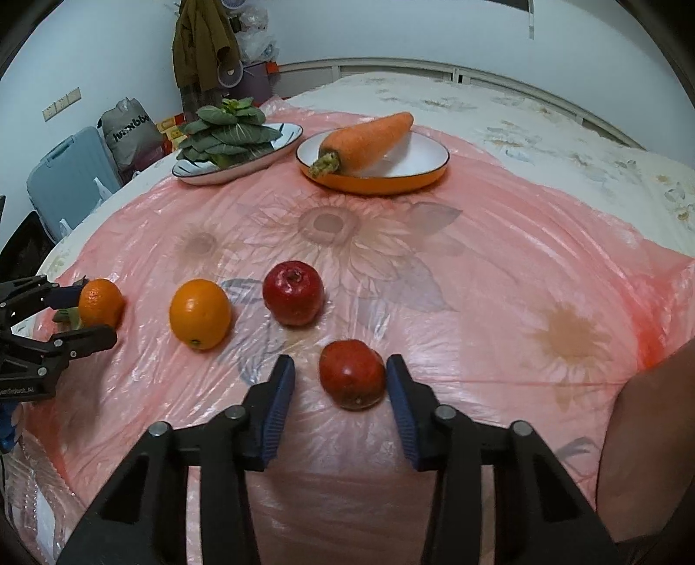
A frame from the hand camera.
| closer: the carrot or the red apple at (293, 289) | The red apple. |
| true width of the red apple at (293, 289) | 3 cm. |
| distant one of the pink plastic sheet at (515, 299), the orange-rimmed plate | The orange-rimmed plate. |
